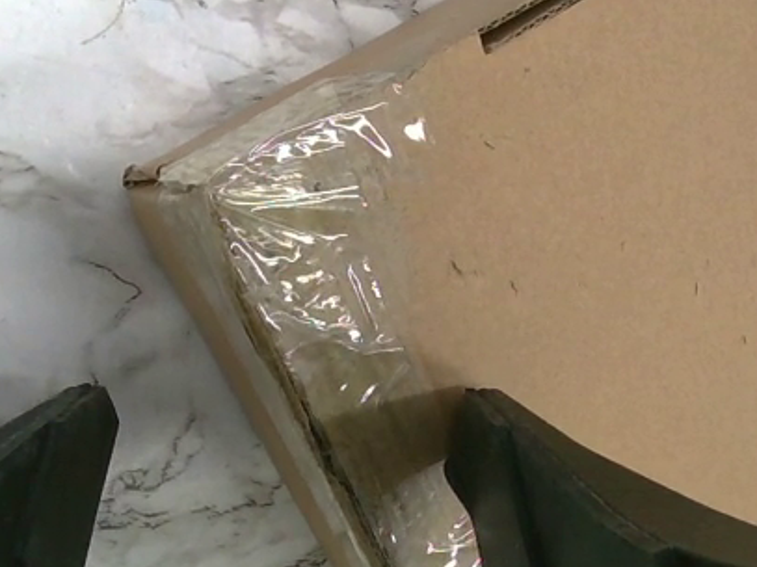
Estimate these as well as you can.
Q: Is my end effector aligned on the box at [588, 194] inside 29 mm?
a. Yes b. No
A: b
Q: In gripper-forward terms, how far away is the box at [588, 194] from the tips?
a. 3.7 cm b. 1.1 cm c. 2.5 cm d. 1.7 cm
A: a
